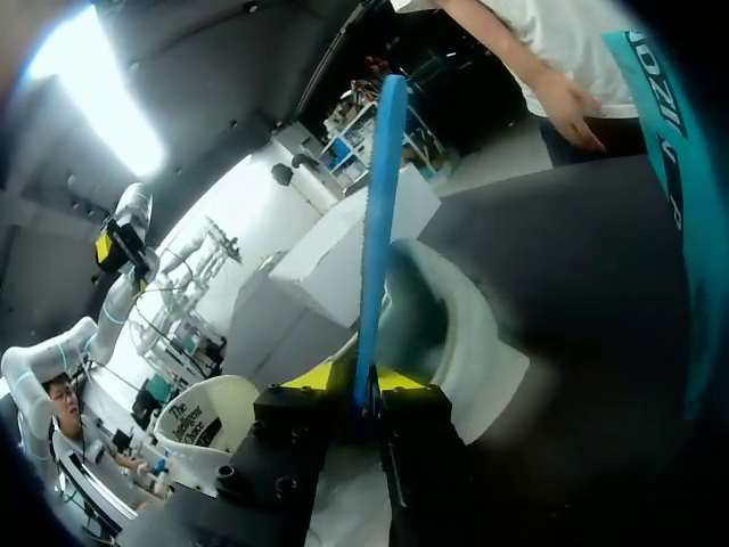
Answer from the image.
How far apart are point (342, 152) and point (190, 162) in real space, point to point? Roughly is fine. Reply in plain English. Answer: About 3125 millimetres, straight-line.
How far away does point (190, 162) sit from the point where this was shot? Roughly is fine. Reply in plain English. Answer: The depth is 3608 millimetres.
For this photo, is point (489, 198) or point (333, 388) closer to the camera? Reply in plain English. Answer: That's point (333, 388).
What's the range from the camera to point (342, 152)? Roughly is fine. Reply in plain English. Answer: The camera is 4145 millimetres from point (342, 152).
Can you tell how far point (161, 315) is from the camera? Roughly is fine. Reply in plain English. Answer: Its depth is about 1320 millimetres.
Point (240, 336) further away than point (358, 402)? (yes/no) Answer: Yes.
